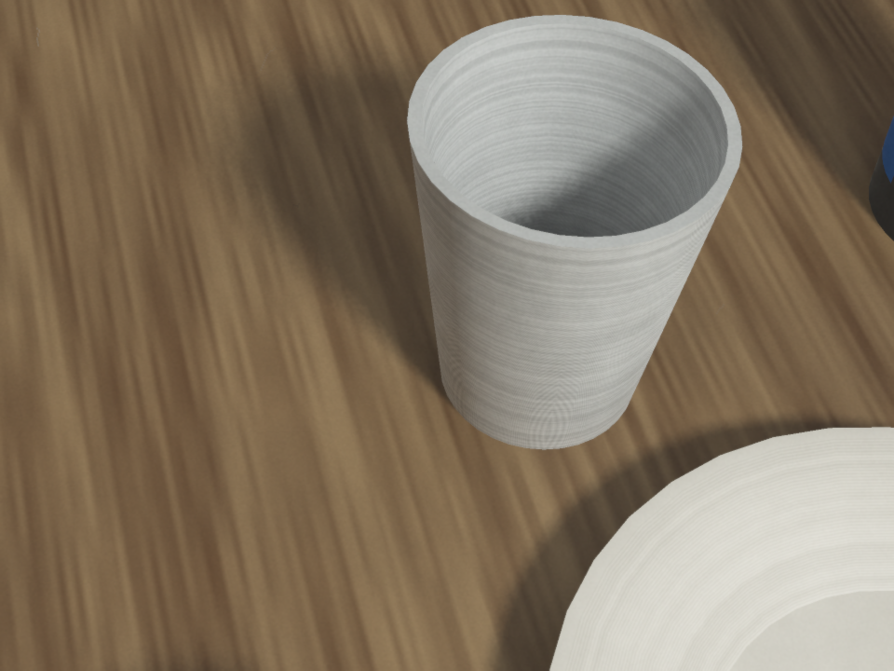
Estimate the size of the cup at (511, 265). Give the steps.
Physical size: about 10.0 cm
Endpoints: (450, 398), (624, 25)
Size in the image = sqrt((624 - 450)^2 + (398 - 25)^2) = 412 px
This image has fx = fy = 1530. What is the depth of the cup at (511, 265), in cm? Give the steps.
Distance from the camera = focal length * physical size / size in the image = 1530 * 10.0 / 412 = 37.1 cm
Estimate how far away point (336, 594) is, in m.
0.349
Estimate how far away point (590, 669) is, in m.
0.322
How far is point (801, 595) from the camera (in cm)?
34.8
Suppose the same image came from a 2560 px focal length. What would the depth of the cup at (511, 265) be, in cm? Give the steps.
Distance from the camera = focal length * physical size / size in the image = 2560 * 10.0 / 412 = 62.1 cm
